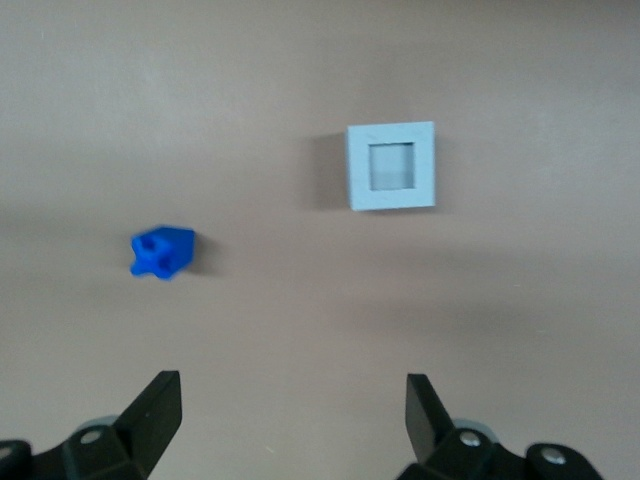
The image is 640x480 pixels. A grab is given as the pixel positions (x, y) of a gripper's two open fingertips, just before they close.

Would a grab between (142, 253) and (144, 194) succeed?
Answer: No

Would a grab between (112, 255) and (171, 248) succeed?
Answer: No

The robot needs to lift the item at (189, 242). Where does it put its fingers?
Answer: [[155, 283], [163, 222]]

